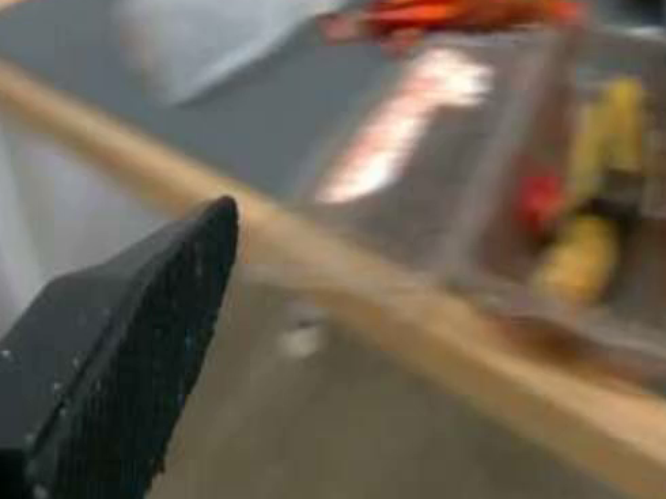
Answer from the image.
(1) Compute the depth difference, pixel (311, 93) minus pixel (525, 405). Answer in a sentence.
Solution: The difference in camera distance, pixel (311, 93) minus pixel (525, 405), is 18.1 cm.
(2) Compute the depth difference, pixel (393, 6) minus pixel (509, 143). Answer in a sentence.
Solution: The difference in camera distance, pixel (393, 6) minus pixel (509, 143), is 17.6 cm.
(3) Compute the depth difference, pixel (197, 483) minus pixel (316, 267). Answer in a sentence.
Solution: The difference in camera distance, pixel (197, 483) minus pixel (316, 267), is 90.3 cm.
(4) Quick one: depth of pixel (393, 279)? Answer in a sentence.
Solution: From the viewpoint of this photo, pixel (393, 279) is 26.8 cm away.
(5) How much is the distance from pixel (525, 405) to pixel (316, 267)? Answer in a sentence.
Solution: Measured point to point, pixel (525, 405) and pixel (316, 267) are 10.1 cm apart.
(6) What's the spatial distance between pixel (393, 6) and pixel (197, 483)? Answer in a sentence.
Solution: Between pixel (393, 6) and pixel (197, 483), the distance is 88.9 cm.
